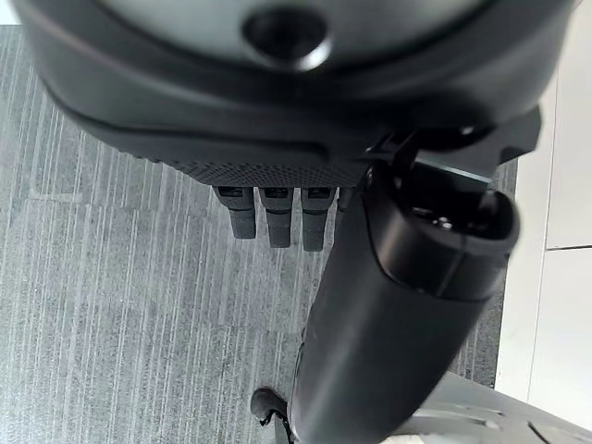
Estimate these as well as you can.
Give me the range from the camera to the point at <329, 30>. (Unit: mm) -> I'd say 44 mm.
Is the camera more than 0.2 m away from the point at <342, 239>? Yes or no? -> no
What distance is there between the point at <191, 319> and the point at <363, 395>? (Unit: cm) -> About 59.8 cm apart.
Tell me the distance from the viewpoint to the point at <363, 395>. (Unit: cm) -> It's roughly 7.7 cm from the lens.
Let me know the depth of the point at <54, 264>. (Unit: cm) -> Estimated at 60.8 cm.
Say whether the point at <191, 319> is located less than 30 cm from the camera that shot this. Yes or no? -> no
